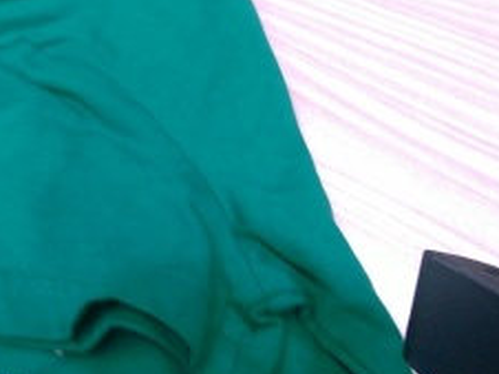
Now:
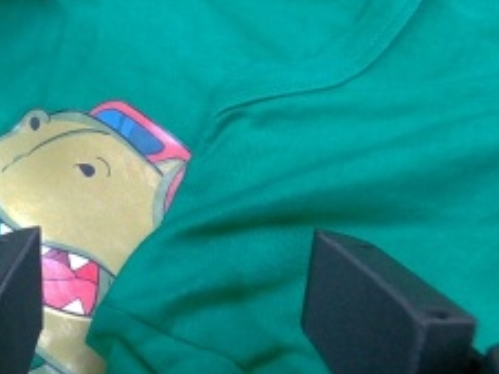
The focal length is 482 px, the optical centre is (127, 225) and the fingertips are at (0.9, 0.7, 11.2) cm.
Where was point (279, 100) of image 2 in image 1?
out of view
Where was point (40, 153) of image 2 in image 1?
out of view
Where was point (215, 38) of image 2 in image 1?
out of view
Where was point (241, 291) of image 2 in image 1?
[34, 20]
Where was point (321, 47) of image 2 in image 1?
out of view
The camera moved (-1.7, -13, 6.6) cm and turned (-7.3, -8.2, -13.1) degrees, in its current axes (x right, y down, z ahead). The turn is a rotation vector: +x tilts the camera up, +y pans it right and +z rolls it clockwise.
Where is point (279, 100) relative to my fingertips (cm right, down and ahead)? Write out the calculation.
Match in image 1: out of view, so can't triangulate
Depth by eye ≈ 15.4 cm
Right of the camera = (x - centre x) · depth / focal length = (279 - 127) · 15.4 / 482 = 4.9 cm
Down from the camera = (y - centre y) · depth / focal length = (100 - 225) · 15.4 / 482 = -4.0 cm
Offset = (right, down, depth) - fingertips = (4.9, -4.0, 15.4) - (0.9, 0.7, 11.2) = (4.0, -4.7, 4.2) cm
Between the fingers? no
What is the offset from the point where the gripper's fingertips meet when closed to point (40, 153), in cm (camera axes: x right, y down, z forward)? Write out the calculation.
Match in image 1: out of view, so can't triangulate
Depth by eye ≈ 15.1 cm
Right of the camera = (x - centre x) · depth / focal length = (40 - 127) · 15.1 / 482 = -2.7 cm
Down from the camera = (y - centre y) · depth / focal length = (153 - 225) · 15.1 / 482 = -2.3 cm
Offset = (right, down, depth) - fingertips = (-2.7, -2.3, 15.1) - (0.9, 0.7, 11.2) = (-3.6, -3.0, 3.9) cm
Between the fingers? no
